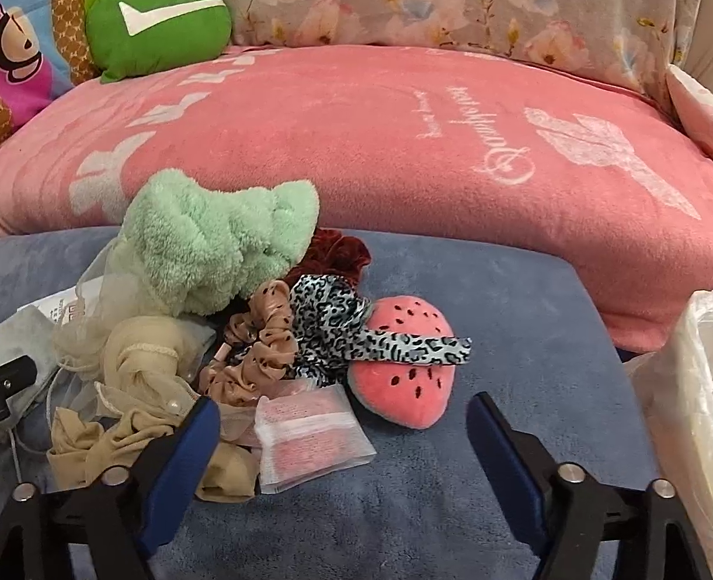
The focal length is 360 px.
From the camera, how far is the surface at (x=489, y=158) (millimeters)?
285mm
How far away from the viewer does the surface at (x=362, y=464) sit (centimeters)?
16.3cm
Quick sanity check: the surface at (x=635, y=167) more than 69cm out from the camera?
No
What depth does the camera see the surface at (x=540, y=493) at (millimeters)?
64mm
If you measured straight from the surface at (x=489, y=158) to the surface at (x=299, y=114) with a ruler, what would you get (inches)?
7.6in
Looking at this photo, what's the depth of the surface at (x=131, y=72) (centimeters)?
57.6cm
